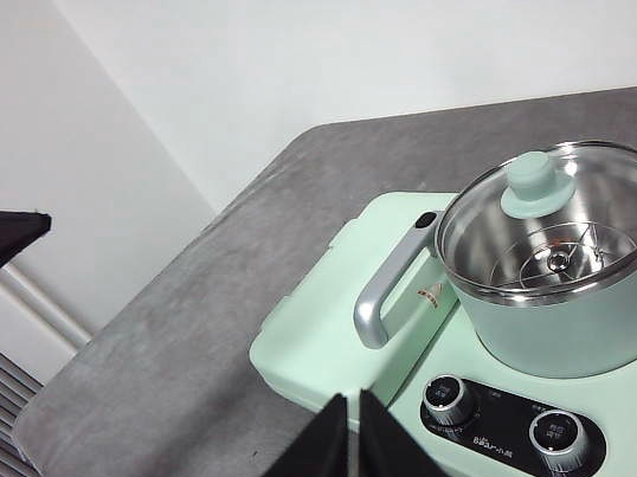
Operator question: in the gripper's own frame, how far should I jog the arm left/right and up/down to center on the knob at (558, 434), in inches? 5.1 inches to the right, 5.5 inches down
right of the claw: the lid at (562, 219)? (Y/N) Y
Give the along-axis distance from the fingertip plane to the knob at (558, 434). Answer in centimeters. 17.6 centimeters
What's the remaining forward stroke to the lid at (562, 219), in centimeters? 23.9 centimeters
